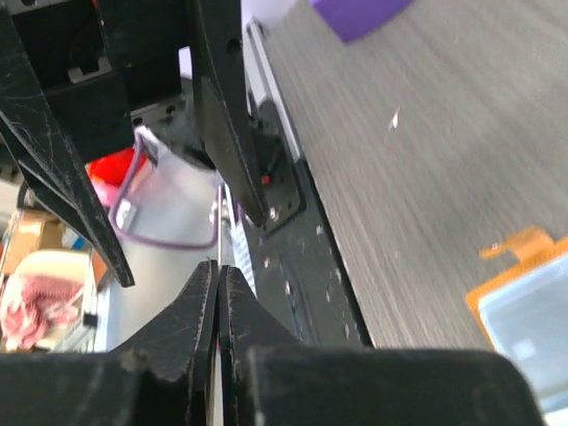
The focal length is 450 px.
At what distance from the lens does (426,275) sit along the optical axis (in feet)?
1.141

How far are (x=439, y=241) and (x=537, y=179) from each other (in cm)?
7.4

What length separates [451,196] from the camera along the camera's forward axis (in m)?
0.357

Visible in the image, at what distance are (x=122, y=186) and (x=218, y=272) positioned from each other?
0.741m

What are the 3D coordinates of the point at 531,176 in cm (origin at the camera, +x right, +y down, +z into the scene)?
(16.1, -2.4, 31.9)

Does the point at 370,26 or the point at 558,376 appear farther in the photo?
the point at 370,26

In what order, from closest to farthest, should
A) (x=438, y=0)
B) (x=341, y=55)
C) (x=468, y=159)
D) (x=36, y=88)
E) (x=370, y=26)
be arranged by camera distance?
(x=36, y=88), (x=468, y=159), (x=438, y=0), (x=370, y=26), (x=341, y=55)

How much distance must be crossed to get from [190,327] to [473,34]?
1.299ft

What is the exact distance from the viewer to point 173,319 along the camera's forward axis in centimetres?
9.1

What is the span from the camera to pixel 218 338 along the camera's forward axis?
8.7 centimetres

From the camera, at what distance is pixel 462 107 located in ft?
1.242

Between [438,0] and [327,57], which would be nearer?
[438,0]

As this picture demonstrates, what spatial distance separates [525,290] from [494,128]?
0.420ft

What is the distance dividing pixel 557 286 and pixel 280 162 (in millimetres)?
309

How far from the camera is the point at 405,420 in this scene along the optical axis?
0.032 metres

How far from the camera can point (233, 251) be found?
0.536 m

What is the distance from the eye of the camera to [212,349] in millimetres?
82

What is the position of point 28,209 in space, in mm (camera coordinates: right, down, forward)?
(-1058, -13, 1752)

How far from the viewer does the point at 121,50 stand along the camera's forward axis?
19.5cm

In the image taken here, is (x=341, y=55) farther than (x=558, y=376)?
Yes

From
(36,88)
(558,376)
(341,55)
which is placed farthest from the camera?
(341,55)

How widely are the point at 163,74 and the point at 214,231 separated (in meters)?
0.365

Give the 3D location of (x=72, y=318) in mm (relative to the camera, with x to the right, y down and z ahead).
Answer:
(-793, 397, 1601)
